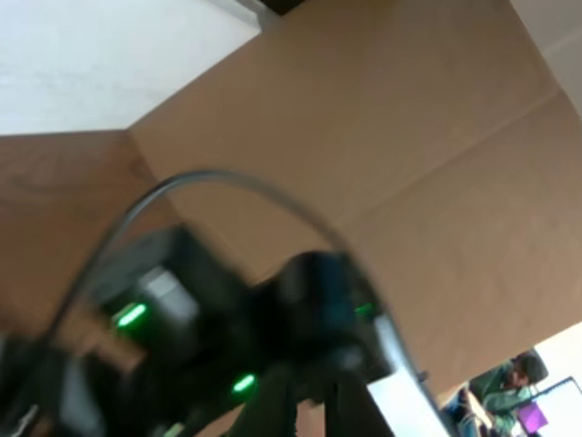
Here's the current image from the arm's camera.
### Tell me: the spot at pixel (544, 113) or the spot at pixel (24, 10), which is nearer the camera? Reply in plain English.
The spot at pixel (24, 10), by the look of it.

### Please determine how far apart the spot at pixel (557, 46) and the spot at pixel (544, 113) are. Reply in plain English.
About 253.8cm.

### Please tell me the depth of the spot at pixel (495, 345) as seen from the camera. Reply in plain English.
About 107.6cm from the camera.

